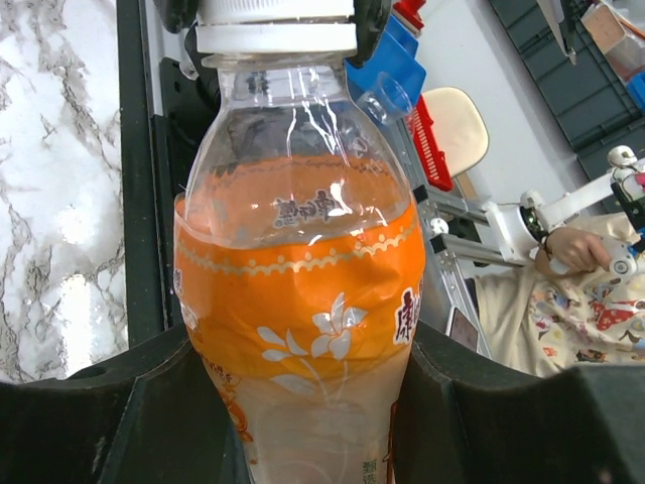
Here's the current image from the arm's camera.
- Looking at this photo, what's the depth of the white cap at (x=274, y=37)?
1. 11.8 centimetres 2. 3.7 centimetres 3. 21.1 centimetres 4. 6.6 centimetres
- 4
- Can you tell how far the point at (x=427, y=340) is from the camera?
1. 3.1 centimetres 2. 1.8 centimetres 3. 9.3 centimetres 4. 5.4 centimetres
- 3
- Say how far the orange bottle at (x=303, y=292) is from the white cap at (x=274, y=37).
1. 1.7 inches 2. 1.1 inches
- 1
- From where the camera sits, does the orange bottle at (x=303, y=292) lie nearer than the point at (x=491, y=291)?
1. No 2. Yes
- 2
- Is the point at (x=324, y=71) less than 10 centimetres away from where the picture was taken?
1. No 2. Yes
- 2
